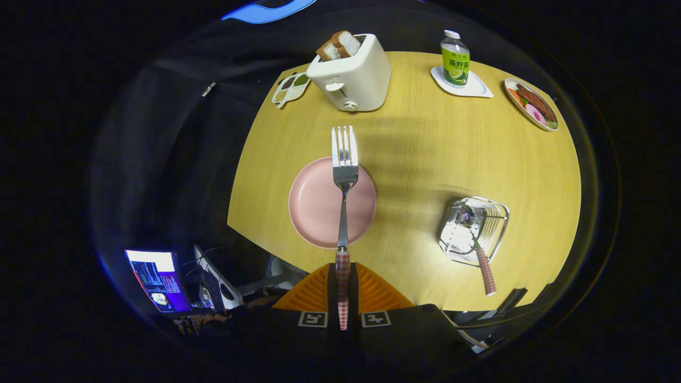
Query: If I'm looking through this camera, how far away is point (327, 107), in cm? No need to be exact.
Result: Around 42 cm
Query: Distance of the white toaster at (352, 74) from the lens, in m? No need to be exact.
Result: Around 0.23 m
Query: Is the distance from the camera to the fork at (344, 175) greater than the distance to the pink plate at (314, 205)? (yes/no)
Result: No
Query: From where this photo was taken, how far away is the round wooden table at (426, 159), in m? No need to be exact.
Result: Around 0.30 m
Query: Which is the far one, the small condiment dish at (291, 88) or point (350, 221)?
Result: The small condiment dish at (291, 88)
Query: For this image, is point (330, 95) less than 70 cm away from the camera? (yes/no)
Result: Yes
